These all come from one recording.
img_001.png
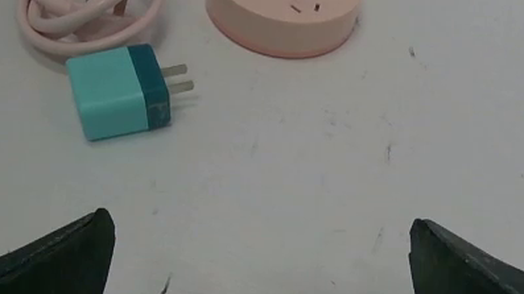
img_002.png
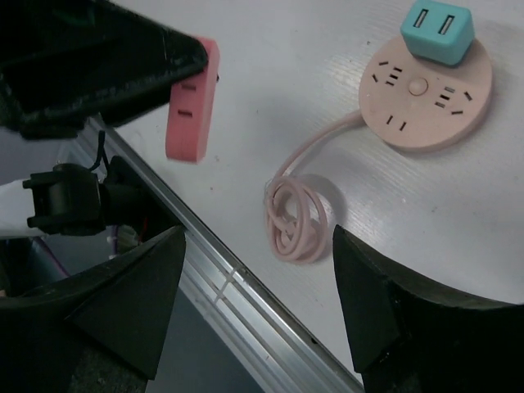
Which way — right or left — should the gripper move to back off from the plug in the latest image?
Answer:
left
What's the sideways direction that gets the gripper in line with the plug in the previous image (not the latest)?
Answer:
left
